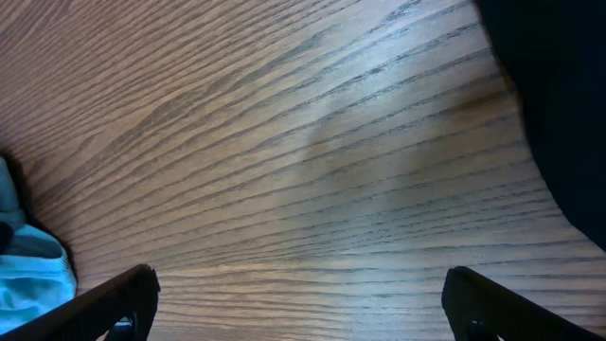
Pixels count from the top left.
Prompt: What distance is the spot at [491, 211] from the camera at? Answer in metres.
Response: about 0.147 m

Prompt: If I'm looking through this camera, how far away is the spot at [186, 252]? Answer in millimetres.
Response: about 232 mm

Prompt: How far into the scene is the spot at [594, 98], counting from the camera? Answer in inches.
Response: about 4.3 in

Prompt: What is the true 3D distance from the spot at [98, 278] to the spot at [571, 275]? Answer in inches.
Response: about 13.8 in

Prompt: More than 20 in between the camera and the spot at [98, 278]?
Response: no

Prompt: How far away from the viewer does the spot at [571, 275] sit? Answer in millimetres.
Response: about 143 mm

